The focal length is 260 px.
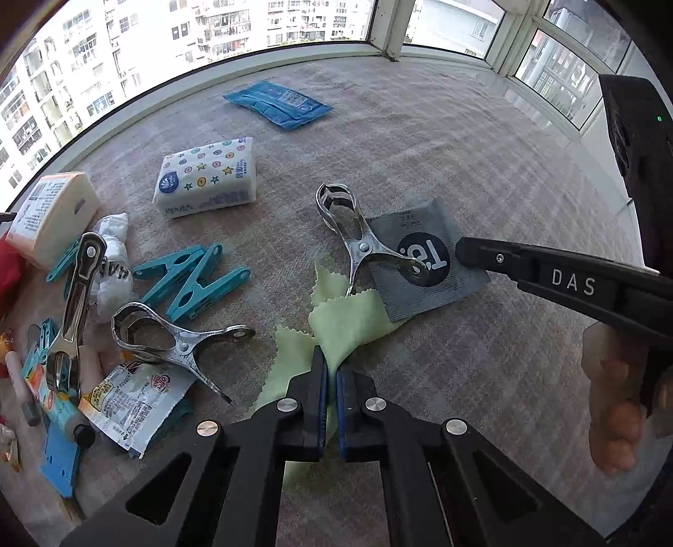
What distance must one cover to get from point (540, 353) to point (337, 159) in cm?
23.5

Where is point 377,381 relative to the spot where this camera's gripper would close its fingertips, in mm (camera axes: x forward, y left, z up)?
(5, -25, -19)

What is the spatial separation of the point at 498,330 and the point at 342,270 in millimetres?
121

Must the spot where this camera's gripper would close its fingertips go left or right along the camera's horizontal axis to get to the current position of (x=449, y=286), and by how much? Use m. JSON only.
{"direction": "right", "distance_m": 0.073}

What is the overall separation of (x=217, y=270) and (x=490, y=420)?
0.203 meters

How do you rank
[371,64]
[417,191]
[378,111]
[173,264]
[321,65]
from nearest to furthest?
[173,264] → [417,191] → [378,111] → [321,65] → [371,64]

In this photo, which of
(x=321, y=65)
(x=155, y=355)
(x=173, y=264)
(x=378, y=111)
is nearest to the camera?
(x=155, y=355)

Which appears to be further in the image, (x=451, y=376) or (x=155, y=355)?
(x=451, y=376)

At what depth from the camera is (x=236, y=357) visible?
13.2 cm

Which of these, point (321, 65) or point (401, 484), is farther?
point (321, 65)

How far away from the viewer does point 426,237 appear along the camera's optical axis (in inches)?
6.30

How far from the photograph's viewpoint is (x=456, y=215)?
194mm

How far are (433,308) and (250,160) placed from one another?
0.154 m

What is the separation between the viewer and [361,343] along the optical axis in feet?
0.426

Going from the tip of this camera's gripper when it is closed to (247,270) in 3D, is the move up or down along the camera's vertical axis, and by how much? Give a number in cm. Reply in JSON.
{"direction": "up", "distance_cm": 4.4}

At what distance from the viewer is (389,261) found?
0.157 m

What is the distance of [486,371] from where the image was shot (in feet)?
0.472

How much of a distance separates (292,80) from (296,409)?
1.235 feet

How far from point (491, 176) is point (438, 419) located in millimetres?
251

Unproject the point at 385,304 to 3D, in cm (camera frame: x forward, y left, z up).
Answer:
(14.7, -3.0, -1.1)

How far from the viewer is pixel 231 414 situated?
0.391 ft

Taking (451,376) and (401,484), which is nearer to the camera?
(401,484)

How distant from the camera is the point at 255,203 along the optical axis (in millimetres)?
175

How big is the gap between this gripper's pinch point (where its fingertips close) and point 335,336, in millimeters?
14

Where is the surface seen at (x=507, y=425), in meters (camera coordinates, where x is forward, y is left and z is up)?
(0.129, -0.120, -0.096)

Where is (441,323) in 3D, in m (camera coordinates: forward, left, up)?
(0.154, -0.069, -0.024)

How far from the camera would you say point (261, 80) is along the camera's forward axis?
0.869 feet
